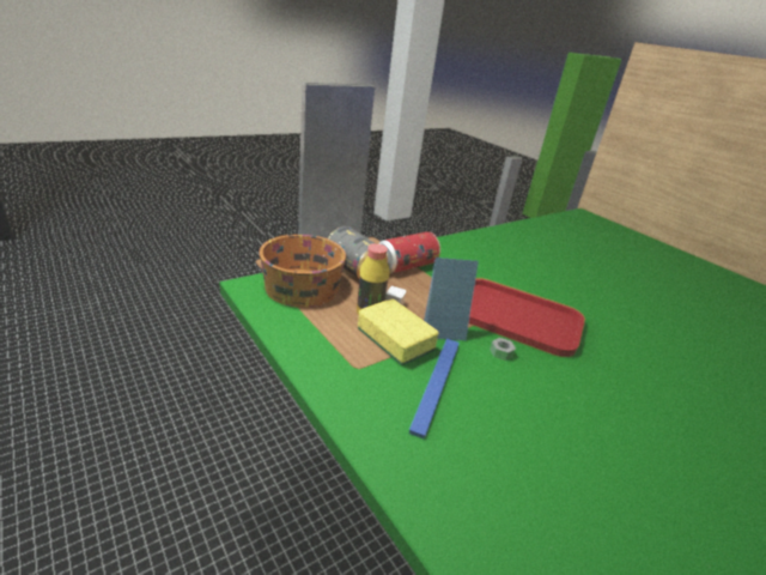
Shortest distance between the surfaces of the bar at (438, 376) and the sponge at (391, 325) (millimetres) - 11 millimeters
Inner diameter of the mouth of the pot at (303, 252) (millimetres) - 138 millimeters
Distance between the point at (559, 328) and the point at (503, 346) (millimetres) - 138 millimeters
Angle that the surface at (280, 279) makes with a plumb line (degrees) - 6 deg
